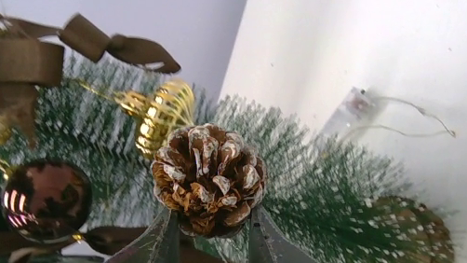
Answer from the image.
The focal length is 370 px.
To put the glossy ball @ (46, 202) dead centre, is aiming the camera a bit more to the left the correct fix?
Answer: Yes.
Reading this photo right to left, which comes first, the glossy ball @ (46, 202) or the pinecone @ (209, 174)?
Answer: The pinecone.
